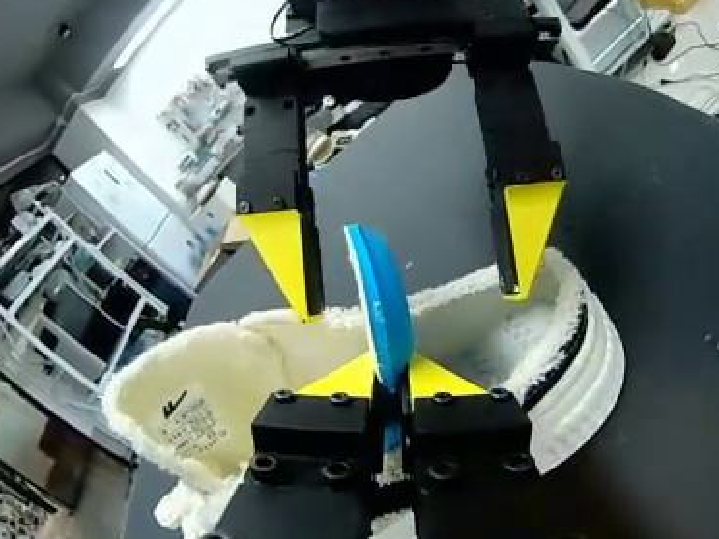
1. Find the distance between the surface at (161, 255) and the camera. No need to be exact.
3790 millimeters
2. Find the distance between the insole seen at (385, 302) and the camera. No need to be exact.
103 millimeters
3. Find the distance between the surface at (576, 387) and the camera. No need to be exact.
120 millimeters
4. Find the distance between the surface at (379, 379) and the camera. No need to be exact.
104 millimeters
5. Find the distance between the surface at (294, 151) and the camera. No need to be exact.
143 millimeters
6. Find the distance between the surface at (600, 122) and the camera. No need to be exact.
227 millimeters
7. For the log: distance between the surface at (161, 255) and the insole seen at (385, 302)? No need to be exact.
4198 millimeters
